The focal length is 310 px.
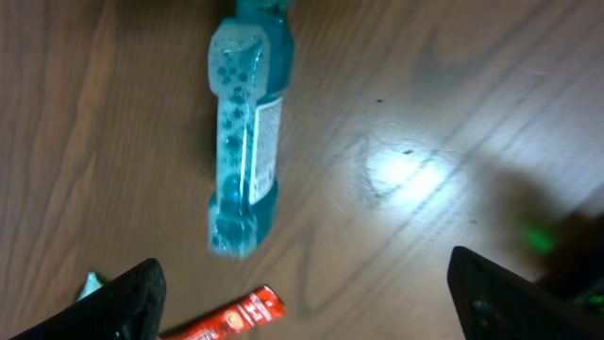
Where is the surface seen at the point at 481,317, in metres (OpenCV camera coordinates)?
(0.050, 0.041, 0.083)

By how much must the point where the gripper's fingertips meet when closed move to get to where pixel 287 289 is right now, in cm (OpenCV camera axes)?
(-1.1, 7.6, 18.7)

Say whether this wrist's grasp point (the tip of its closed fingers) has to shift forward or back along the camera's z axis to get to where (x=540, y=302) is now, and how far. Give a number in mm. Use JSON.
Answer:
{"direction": "back", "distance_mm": 31}

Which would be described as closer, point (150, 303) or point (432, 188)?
point (150, 303)

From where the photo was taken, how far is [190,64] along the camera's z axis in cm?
20.8

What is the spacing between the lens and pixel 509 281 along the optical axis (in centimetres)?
7.2

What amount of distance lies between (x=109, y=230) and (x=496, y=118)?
322mm

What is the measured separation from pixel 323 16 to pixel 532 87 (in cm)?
14.1

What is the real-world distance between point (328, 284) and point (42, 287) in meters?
0.29

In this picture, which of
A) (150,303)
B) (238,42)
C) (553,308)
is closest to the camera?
(553,308)

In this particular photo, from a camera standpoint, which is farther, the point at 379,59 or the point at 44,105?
the point at 44,105

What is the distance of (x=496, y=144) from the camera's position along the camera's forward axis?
211 mm

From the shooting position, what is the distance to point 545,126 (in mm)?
202

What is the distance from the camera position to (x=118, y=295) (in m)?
0.07

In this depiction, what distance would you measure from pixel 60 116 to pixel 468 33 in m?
0.29

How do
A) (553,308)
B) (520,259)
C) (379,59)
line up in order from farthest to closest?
(520,259) > (379,59) > (553,308)

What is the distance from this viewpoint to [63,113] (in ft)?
0.76

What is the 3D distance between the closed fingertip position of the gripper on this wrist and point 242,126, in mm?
86

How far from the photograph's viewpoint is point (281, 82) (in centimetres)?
16.8

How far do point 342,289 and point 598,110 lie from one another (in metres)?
0.23

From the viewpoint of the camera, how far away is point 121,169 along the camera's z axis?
245 mm

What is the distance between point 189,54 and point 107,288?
0.17 m

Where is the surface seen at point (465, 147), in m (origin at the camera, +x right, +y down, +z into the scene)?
(0.117, -0.015, 0.213)

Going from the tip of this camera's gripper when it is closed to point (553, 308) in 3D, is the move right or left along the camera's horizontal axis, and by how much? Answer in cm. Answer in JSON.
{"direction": "right", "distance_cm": 5.2}

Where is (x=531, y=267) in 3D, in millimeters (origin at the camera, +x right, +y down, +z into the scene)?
(191, 81, 249)

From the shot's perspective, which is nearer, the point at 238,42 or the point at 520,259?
the point at 238,42

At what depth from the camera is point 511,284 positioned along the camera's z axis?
7.2 centimetres
